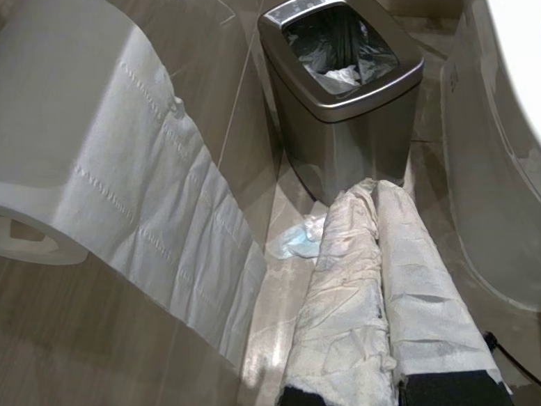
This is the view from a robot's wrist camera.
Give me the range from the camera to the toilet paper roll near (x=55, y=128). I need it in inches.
7.3 inches
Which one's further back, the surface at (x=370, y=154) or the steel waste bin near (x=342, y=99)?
the surface at (x=370, y=154)
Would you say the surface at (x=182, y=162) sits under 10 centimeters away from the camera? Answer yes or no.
no
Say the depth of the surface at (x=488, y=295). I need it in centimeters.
75.0 centimeters
